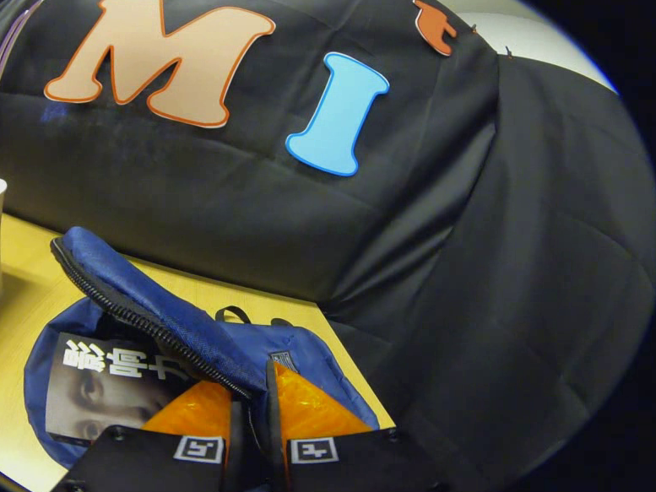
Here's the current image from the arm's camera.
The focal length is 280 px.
From where the picture was taken, pixel 435,327 is about 0.81 meters away.
Pixel 435,327 and pixel 359,144 are 0.67 meters apart.
The z-distance from the camera to pixel 299,47 is 0.42 meters.
Along the camera's viewing axis, pixel 359,144 is 0.57 meters out.
The distance from the camera to pixel 398,318 is 0.85 meters.
